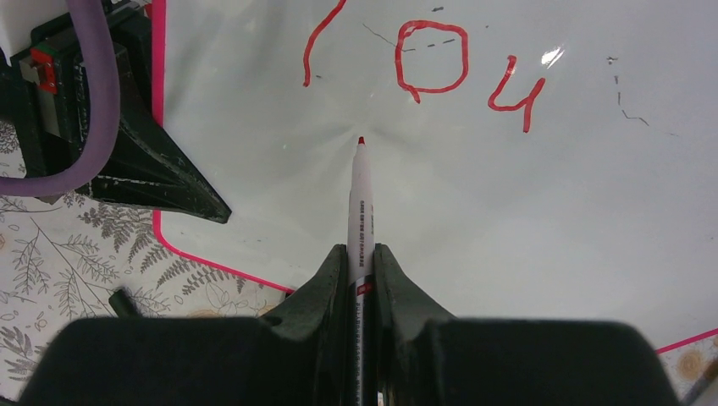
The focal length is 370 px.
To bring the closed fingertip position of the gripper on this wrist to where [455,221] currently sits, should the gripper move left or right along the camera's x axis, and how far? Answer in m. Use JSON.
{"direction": "right", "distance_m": 0.059}

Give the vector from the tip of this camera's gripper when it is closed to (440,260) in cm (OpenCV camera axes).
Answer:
(5.5, 1.9, 10.7)

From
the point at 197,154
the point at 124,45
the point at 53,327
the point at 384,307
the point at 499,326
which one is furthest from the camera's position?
the point at 53,327

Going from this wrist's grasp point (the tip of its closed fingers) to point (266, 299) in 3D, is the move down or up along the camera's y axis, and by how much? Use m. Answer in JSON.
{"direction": "down", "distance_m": 0.065}

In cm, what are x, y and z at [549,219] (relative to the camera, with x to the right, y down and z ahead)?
(11.1, 0.7, 21.6)

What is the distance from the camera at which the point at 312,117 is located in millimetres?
189

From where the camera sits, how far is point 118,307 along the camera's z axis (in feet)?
0.963

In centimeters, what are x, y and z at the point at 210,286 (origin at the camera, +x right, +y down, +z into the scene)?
(-13.3, 6.9, 31.8)

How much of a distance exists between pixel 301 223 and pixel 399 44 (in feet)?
0.442

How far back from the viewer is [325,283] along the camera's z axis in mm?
100

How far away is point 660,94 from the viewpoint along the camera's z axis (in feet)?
0.523

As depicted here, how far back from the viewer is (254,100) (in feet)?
0.611

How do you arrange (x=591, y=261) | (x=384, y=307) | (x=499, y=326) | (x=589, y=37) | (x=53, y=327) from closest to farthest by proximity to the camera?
(x=499, y=326) → (x=384, y=307) → (x=589, y=37) → (x=591, y=261) → (x=53, y=327)

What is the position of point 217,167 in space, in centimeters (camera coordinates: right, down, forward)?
(-8.8, -2.4, 22.2)

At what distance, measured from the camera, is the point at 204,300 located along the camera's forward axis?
31.8 cm

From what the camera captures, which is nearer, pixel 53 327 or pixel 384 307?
pixel 384 307

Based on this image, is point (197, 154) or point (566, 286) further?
point (566, 286)

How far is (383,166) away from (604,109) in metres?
0.109

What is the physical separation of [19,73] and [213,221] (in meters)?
0.124

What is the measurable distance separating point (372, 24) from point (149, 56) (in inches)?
4.58

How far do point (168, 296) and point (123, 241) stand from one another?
0.058m

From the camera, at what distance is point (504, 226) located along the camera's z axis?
0.738 ft

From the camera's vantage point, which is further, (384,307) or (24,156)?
(24,156)

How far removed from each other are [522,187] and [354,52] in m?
0.116

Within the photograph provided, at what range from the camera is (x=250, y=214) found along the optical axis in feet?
0.816

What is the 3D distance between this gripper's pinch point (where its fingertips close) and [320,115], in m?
0.079

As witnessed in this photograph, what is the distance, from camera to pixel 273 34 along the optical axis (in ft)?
0.531
